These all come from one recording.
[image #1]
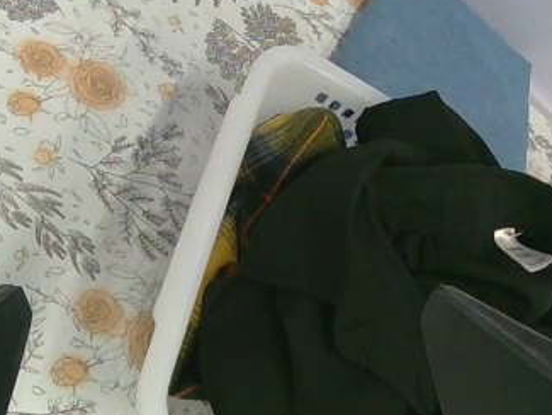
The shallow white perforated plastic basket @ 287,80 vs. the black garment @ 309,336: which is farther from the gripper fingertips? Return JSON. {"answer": "shallow white perforated plastic basket"}
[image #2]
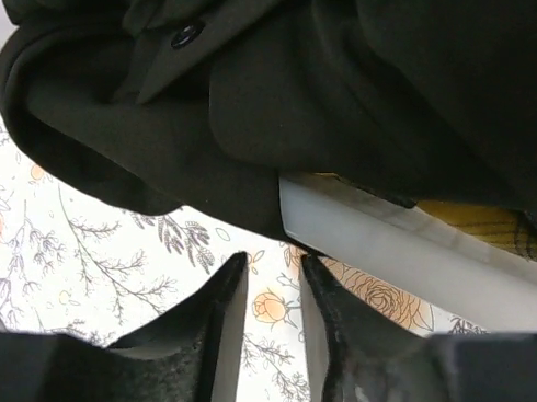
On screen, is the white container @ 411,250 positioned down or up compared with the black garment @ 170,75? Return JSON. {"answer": "down"}
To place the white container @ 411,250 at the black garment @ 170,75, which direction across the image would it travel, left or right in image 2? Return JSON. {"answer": "left"}
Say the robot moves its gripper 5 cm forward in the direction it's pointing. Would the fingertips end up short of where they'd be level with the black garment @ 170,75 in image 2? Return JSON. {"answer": false}
